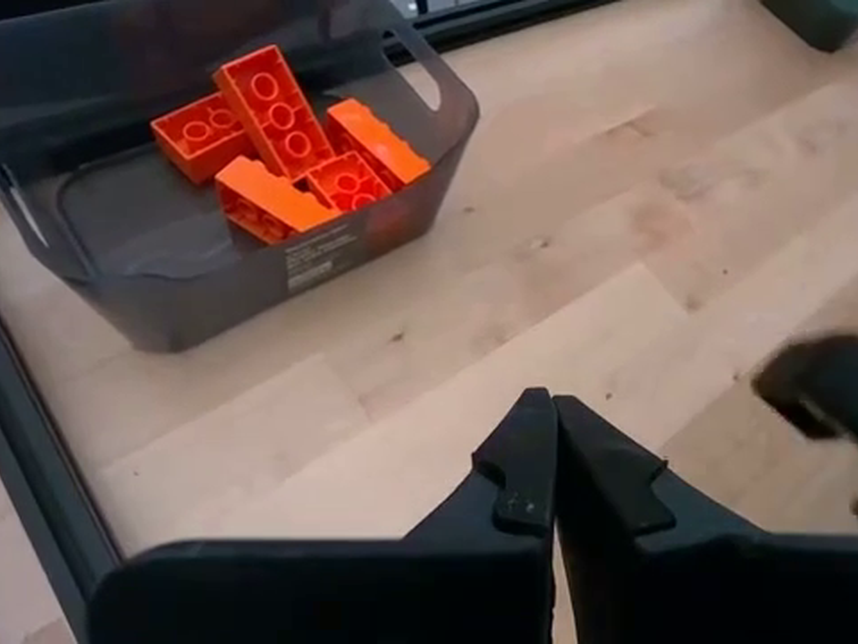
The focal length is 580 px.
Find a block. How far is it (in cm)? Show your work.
Location: (254, 79)
Opposite edges: (246, 130), (304, 98)
Size in the image = √((304 − 246)² + (130 − 98)²) = 66 px
Physical size ≈ 3.6 cm
Distance from the camera = focal length × physical size ÷ size in the image = 580 × 3.6 ÷ 66 = 31.6 cm
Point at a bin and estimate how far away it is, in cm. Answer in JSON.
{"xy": [59, 79], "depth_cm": 27.5}
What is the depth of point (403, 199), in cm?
29.0
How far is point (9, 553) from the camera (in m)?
0.227
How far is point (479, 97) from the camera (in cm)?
40.9
